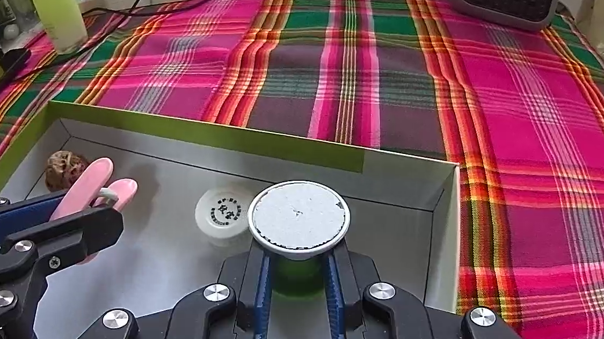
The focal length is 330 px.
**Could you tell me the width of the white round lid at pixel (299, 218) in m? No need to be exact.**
about 0.03 metres

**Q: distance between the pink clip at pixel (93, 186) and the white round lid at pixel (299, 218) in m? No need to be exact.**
about 0.09 metres

